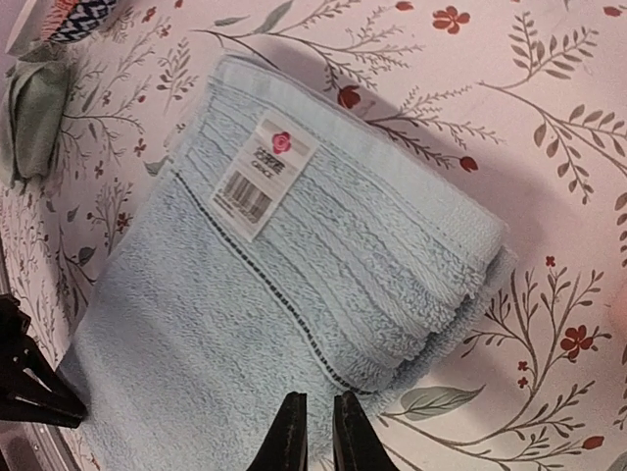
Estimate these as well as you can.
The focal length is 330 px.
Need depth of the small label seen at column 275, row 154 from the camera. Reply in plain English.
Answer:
About 134 mm.
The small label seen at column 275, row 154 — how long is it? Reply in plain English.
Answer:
Roughly 51 mm at its longest.
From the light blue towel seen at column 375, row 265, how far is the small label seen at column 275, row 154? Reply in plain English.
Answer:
It comes to 61 mm.
